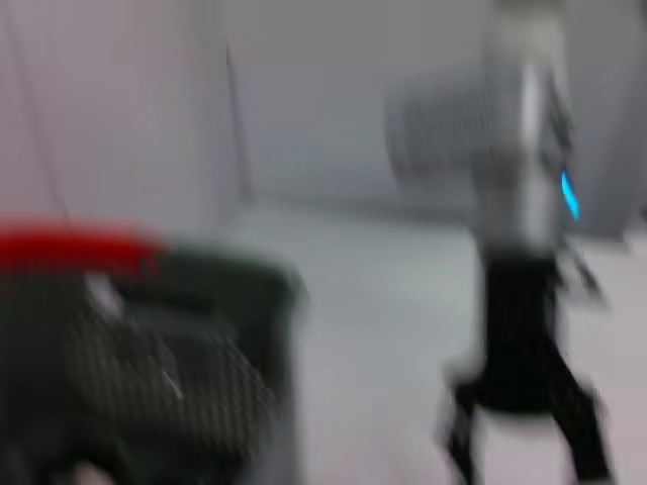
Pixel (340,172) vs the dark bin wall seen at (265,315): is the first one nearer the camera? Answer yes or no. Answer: No
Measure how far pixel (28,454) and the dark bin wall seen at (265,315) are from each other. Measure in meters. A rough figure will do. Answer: Roughly 0.23 meters
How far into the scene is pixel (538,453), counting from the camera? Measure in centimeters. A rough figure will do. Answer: Roughly 53 centimeters
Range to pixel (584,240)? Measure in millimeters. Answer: Roughly 847 millimeters
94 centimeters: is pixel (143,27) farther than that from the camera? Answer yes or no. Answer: No
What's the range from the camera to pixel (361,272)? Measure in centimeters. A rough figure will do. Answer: Roughly 79 centimeters
